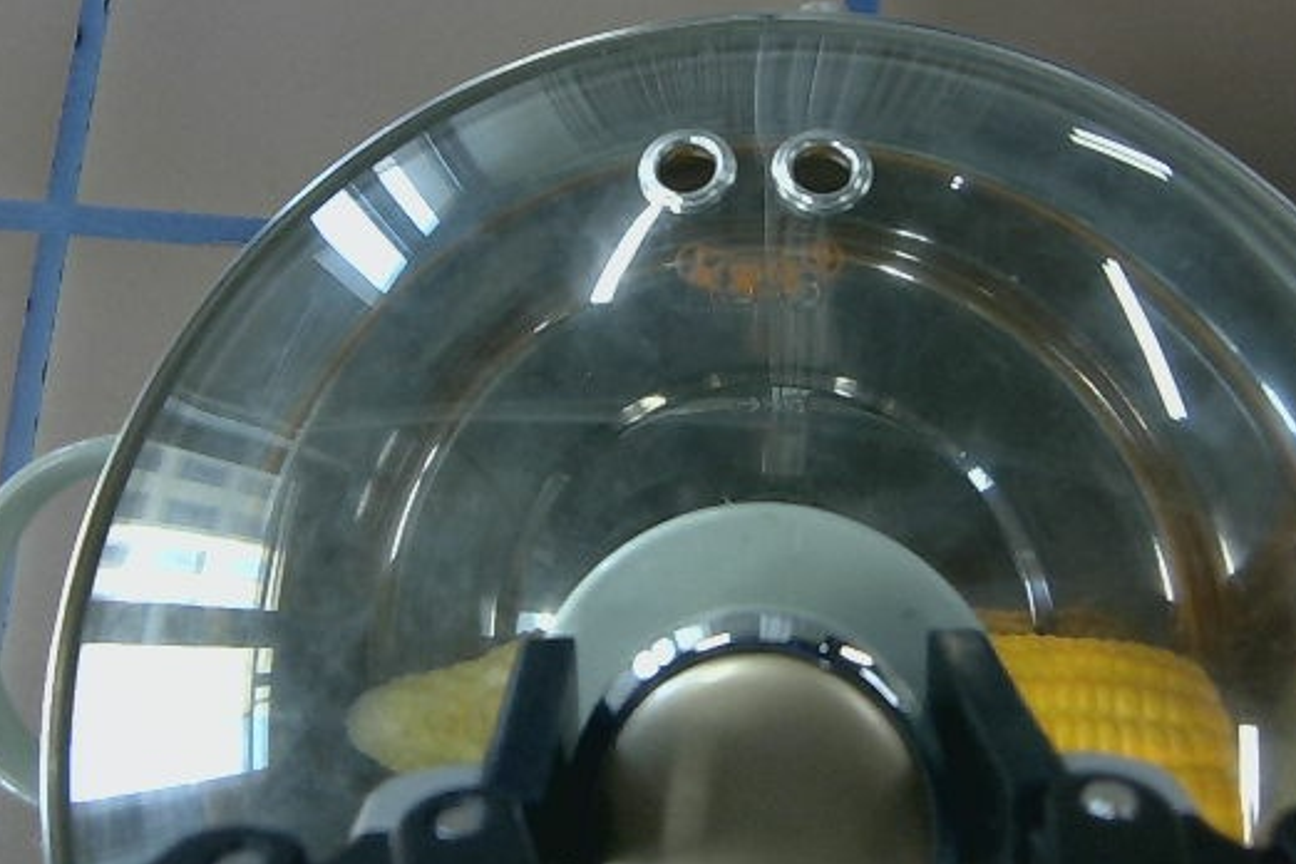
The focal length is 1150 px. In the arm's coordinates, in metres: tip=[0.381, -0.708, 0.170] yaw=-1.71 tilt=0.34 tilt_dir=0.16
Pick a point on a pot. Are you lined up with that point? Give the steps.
Pot: pixel (666, 333)
Spot straight below the gripper: (750, 696)
Gap right in the image ≈ -0.015 m
Gap up in the image ≈ 0.059 m
Image right, in the arm's axes = (cos(yaw), sin(yaw)) = (cos(-1.71), sin(-1.71)) = (-0.139, -0.990)
Image up, in the arm's axes = (-sin(yaw), cos(yaw)) = (0.990, -0.139)
Move = gap right × image right + gap up × image up = -0.015 × (-0.139, -0.990) + 0.059 × (0.990, -0.139) = (0.060, 0.007) m
Target = tip + move = (0.381, -0.708) + (0.060, 0.007) = (0.441, -0.701) m
Length of the move = √(0.060² + 0.007²) = 0.060 m
Lined up (within 0.02 m)? 0.060 ≥ 0.02, so no
